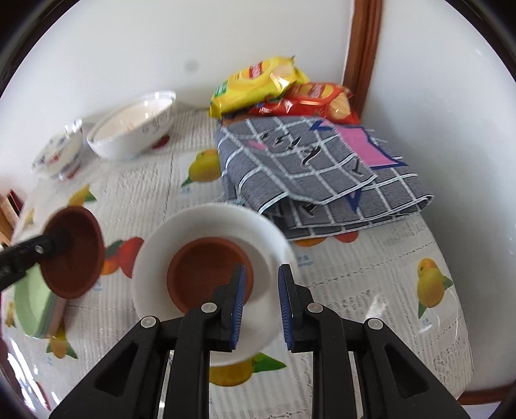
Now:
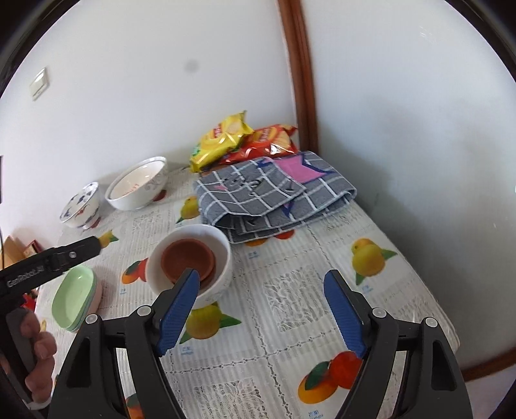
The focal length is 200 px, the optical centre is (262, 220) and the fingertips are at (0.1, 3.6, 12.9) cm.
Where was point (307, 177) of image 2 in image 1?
[375, 161]
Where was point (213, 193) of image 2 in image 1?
[253, 153]
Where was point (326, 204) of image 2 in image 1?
[402, 207]
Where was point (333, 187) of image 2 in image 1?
[410, 185]
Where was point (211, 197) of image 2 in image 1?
[250, 159]
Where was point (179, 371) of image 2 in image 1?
out of view
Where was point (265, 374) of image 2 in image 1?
out of view
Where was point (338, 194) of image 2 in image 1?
[417, 198]
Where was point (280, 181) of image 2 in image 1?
[342, 157]
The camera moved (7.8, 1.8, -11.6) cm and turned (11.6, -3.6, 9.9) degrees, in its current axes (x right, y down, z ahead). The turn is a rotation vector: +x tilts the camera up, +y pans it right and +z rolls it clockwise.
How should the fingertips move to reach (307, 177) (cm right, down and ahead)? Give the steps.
Match in image 1: (375, 161)
Lens distortion: too large to triangulate
Depth by eye: about 35.8 cm
Right of the camera: about 8.5 cm
Down from the camera: about -7.9 cm
Offset = (right, down, depth) - fingertips = (8.5, -7.9, 35.8) - (0.1, 3.6, 12.9) = (8.4, -11.5, 22.9) cm
Between the fingers? no
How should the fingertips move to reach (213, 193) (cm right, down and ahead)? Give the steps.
Match in image 1: (253, 153)
Lens distortion: small
With the camera's turn undone = (253, 153) rotated by (-11.6, 3.6, -9.9) degrees = (258, 197)
Parallax in x = 258 - 213 = 45 px
Pixels from centre = 258 - 262 = -4 px
Depth = (focal length * move right - pixels from centre * move ahead) / parallax = (200 * 7.8 - (-4) * (-11.6)) / 45 = (1560 - 46.4) / 45 = 1513.6 / 45 = 33.6 cm
Right of the camera: about -8.4 cm
Down from the camera: about -4.7 cm
Offset = (right, down, depth) - fingertips = (-8.4, -4.7, 33.6) - (0.1, 3.6, 12.9) = (-8.5, -8.3, 20.7) cm
Between the fingers? no
